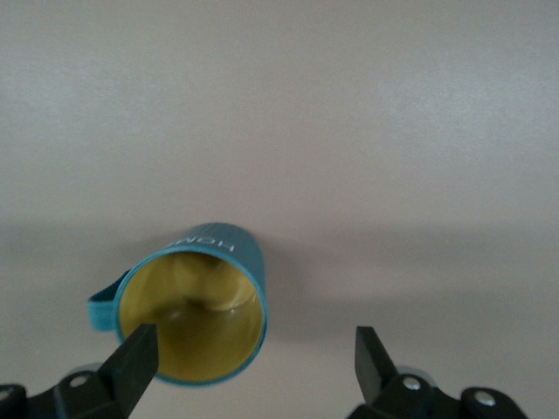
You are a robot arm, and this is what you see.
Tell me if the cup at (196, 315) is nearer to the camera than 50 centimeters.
Yes
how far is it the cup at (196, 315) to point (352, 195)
My estimate is 15.5 centimeters.
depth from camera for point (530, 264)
It's 28.3 centimeters away.
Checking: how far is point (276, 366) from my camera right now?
Roughly 28.9 centimeters from the viewpoint.
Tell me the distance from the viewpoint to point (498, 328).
Maybe 29.1 centimeters.
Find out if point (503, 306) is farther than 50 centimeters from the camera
No
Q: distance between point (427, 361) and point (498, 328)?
approx 6.8 centimeters
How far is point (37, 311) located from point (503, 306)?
They're about 39.2 centimeters apart.
